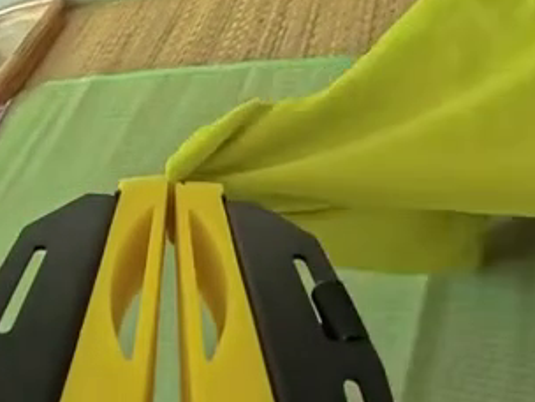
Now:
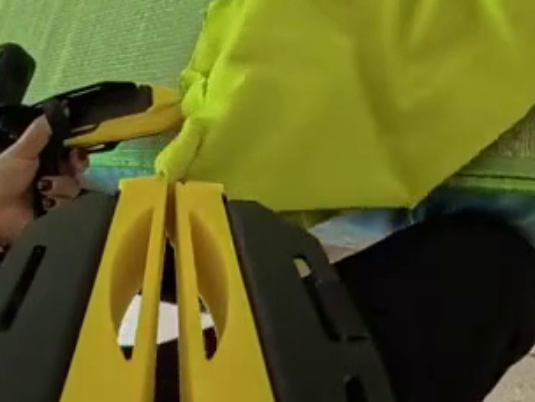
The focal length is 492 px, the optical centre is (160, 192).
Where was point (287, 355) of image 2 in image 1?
on the gripper
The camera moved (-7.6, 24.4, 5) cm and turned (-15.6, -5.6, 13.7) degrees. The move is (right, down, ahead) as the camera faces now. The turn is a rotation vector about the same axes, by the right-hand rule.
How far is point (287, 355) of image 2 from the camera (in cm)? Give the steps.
In image 1: it moves with the camera, so can't triangulate
Depth ≈ 7.5 cm
